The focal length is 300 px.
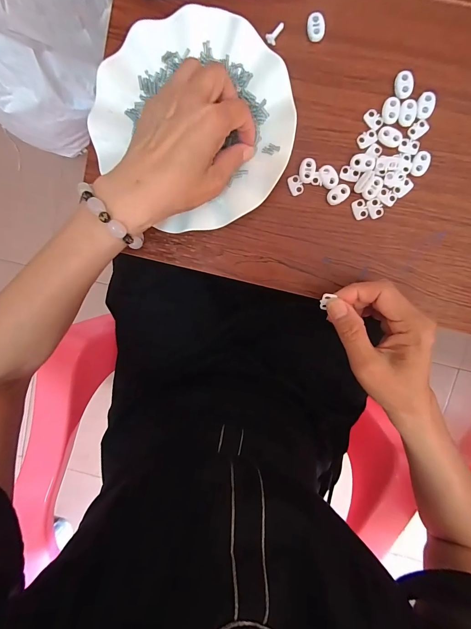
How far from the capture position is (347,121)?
0.28m

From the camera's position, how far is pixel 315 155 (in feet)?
0.94

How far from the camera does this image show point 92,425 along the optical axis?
53.9 cm

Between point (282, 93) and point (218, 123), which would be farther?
point (282, 93)

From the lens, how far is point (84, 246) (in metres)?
0.23

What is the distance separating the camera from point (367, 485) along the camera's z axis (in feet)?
1.30

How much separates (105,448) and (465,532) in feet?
1.47

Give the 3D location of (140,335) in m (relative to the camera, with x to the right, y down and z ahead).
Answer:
(-0.145, 0.031, 0.462)

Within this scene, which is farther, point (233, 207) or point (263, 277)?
point (263, 277)

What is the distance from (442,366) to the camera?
81.4 cm

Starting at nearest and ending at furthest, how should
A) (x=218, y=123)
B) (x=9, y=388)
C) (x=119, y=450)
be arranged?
(x=218, y=123) < (x=9, y=388) < (x=119, y=450)

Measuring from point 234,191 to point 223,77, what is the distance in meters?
0.09

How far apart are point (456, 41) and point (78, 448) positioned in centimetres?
72.5

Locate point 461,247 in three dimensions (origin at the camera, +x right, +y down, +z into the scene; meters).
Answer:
(0.220, -0.065, 0.286)

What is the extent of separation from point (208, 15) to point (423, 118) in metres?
0.22

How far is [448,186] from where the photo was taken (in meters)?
0.28

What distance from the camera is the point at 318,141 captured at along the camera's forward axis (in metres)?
0.29

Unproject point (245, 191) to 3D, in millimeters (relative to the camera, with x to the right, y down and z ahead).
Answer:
(9, -118, 283)

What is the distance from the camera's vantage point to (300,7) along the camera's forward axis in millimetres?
273

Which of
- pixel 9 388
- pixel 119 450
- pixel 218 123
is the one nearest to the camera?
pixel 218 123

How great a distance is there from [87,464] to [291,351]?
1.348 ft

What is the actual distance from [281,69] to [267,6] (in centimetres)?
6.8
